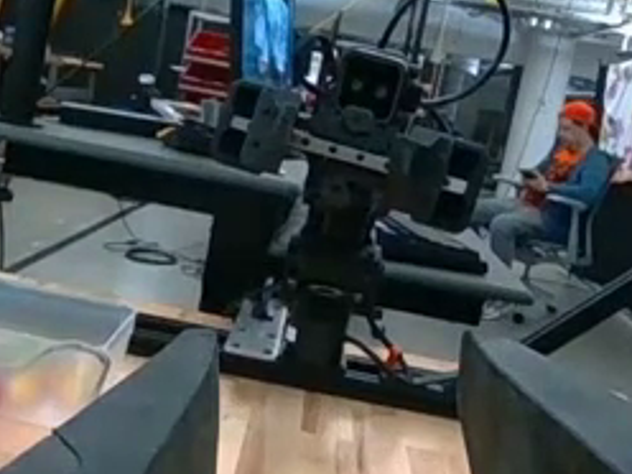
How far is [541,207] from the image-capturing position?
5.437 meters

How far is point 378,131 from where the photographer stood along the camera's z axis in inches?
23.55

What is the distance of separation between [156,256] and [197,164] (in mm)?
3067

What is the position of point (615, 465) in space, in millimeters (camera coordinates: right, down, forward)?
(25, 19, 70)

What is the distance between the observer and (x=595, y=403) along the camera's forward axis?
0.084 m

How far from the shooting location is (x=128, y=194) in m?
1.154

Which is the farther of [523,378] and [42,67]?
[42,67]

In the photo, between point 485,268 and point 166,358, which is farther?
point 485,268

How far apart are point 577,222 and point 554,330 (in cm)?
462.7

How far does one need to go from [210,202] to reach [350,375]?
0.434 metres

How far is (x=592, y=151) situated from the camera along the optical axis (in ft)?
16.459

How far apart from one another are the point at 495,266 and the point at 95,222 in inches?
137.55

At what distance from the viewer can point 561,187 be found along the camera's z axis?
5154 millimetres

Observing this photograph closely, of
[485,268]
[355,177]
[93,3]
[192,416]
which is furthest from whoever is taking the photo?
[93,3]

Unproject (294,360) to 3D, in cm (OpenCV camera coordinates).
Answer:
(-2.2, 11.6, 78.7)

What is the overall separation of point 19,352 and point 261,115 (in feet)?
0.802

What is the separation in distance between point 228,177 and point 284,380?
418 millimetres

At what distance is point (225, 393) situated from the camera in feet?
2.392

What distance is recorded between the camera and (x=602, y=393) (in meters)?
0.087

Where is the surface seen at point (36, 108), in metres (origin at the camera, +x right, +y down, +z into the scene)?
(-0.416, -0.192, 1.201)

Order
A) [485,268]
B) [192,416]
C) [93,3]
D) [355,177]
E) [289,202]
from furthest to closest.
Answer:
[93,3]
[485,268]
[289,202]
[355,177]
[192,416]

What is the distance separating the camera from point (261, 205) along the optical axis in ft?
3.677
